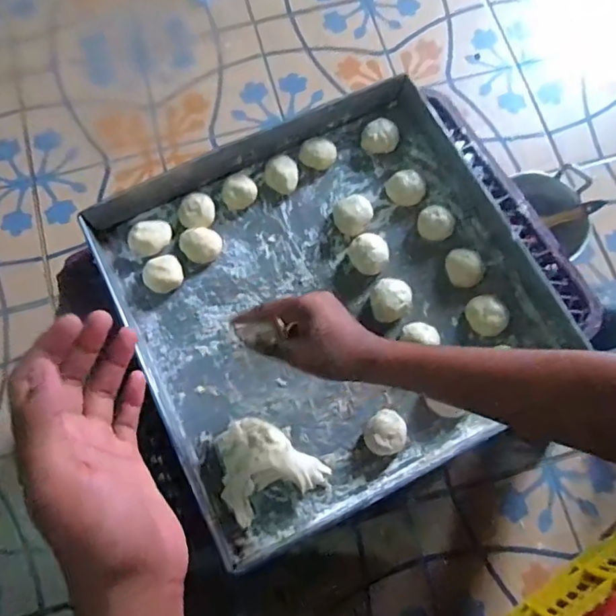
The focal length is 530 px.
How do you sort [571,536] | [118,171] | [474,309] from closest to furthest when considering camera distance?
[474,309]
[571,536]
[118,171]

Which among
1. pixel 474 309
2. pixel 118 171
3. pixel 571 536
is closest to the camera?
pixel 474 309

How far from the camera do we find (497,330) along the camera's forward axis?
0.634 m

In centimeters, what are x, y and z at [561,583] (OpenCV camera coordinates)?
(38.7, 42.1, 81.1)

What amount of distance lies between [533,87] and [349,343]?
2.852ft

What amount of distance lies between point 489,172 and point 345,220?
214mm

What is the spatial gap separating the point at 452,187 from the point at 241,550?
50.7 centimetres

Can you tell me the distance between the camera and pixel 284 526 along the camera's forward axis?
0.581 m

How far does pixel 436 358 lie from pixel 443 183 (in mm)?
310

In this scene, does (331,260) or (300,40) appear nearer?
(331,260)

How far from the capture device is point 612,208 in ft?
3.278

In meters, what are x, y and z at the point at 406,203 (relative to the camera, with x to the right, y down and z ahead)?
(0.126, -0.134, 0.680)

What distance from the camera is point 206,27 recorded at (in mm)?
1076

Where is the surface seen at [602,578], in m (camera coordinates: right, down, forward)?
(0.420, 0.385, 0.756)

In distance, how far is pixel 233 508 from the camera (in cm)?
57.2

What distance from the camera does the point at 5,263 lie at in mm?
955

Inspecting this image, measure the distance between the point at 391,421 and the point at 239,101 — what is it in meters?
0.752

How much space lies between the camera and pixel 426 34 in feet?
3.605

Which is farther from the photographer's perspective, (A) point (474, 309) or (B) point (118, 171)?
(B) point (118, 171)

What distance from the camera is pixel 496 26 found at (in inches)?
44.36

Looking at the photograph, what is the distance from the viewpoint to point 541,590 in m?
0.819

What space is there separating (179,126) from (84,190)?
219mm

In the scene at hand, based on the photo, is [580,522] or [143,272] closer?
[143,272]
